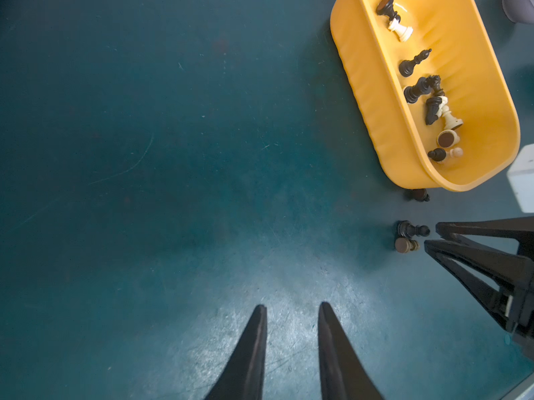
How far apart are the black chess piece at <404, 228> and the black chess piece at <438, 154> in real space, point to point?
Roughly 10.4 centimeters in a straight line.
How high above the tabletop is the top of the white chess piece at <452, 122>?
Its top is 2.2 centimeters up.
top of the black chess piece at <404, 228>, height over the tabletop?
It reaches 2.7 centimeters.
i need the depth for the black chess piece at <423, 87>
The black chess piece at <423, 87> sits about 23.9 centimeters away.
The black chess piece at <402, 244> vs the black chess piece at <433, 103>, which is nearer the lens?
The black chess piece at <402, 244>, by the look of it.
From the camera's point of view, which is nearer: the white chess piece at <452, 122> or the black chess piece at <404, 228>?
The black chess piece.
